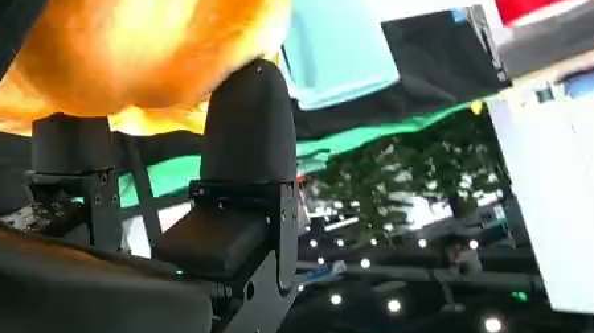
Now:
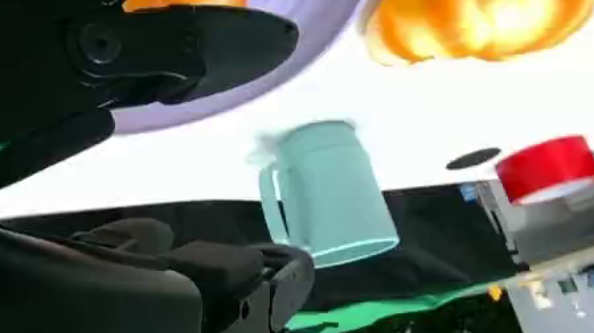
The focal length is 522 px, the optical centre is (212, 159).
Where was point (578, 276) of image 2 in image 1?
[556, 86]
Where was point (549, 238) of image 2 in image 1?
[533, 50]
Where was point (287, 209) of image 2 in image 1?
[290, 53]
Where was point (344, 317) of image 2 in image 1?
[335, 143]
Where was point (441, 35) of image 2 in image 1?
out of view
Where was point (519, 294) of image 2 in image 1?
[498, 106]
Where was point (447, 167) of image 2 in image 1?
out of view
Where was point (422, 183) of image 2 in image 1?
[419, 11]
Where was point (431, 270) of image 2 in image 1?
[420, 93]
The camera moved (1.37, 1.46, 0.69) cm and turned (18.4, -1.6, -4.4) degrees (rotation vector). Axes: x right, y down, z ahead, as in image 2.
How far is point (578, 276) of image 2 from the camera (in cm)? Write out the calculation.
Match in image 1: (556, 86)
Lens distortion: too large to triangulate
Depth ~ 187.8 cm
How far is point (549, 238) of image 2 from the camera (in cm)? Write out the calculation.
Match in image 1: (533, 50)
Lens distortion: small
Corrected for the turn = (533, 50) rotated by (-18.4, 1.6, 4.4) degrees = (552, 245)
Parallax in y = 245 - 238 = 7 px, too small to triangulate
Depth ~ 179.6 cm
